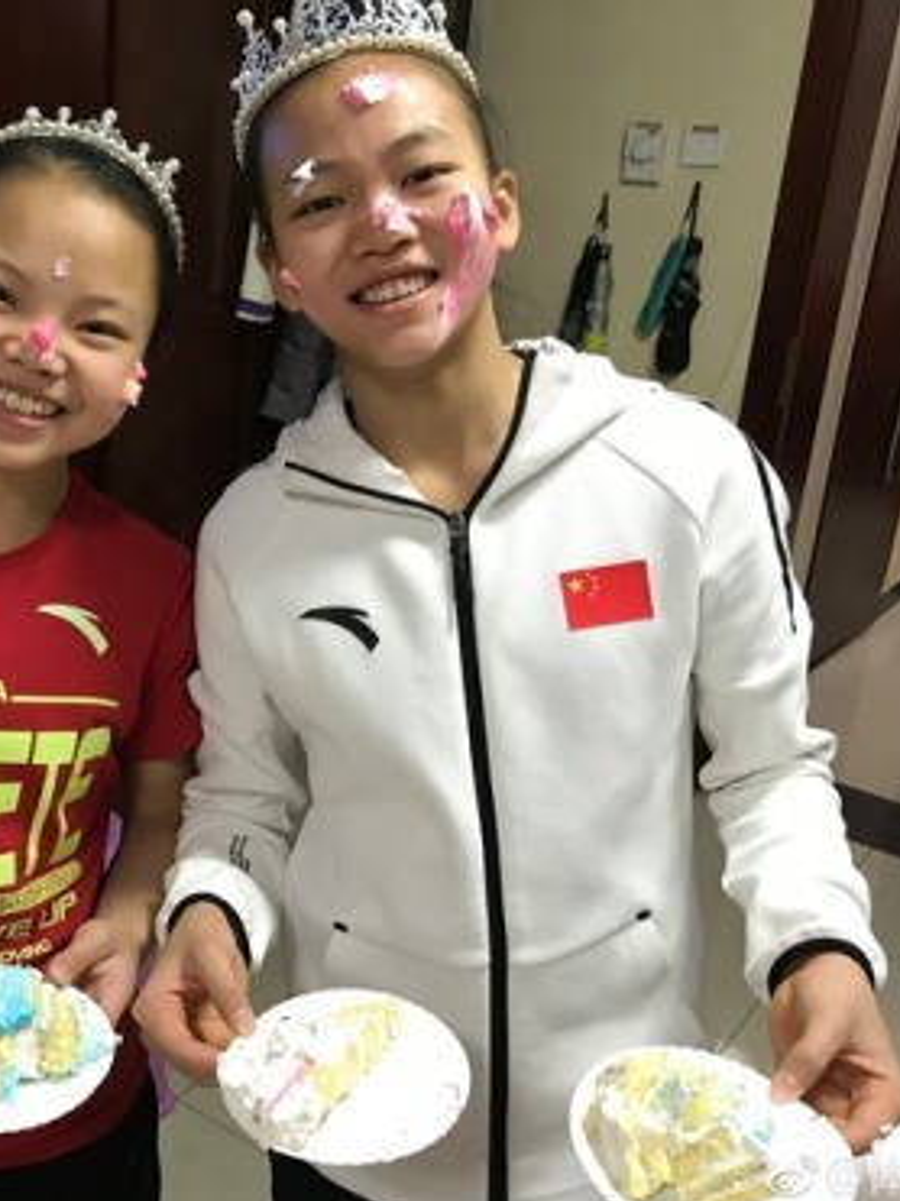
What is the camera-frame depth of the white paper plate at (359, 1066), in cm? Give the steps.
Opposite edges: (216, 1077), (470, 1077)
True size across the line of sight: about 20.0 cm
Apparent size = 470 - 216 = 254 px
Focal length: about 1330 px
Distance = focal length * true size / apparent size = 1330 * 20.0 / 254 = 104.7 cm
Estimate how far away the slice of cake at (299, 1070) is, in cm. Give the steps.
Opposite edges: (388, 995), (254, 1140)
True size across the line of sight: about 15.6 cm
Apparent size = sqrt((388 - 254)^2 + (1140 - 995)^2) = 197 px
Distance = focal length * true size / apparent size = 1330 * 15.6 / 197 = 105.3 cm
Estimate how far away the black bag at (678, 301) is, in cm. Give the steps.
Opposite edges: (693, 235), (666, 383)
True size across the line of sight: about 39.5 cm
Apparent size = sqrt((693 - 666)^2 + (383 - 235)^2) = 150 px
Distance = focal length * true size / apparent size = 1330 * 39.5 / 150 = 350.2 cm
